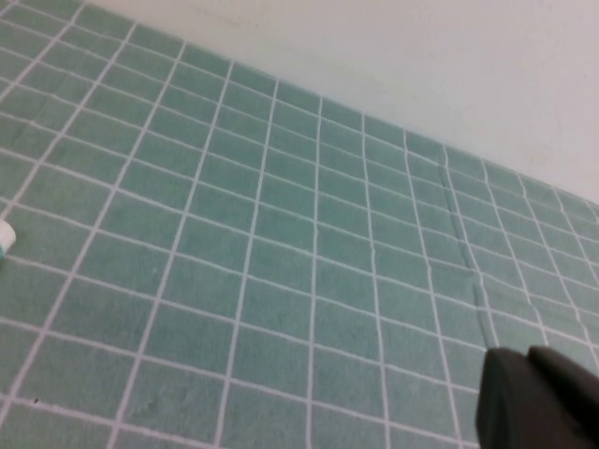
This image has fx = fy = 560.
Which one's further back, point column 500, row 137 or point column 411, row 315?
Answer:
Point column 500, row 137, by depth.
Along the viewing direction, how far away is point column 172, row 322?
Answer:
Depth: 35.8 cm.
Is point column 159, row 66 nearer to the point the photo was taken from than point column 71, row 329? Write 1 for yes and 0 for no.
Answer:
0
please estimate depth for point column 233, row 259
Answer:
Somewhere near 41.4 cm.
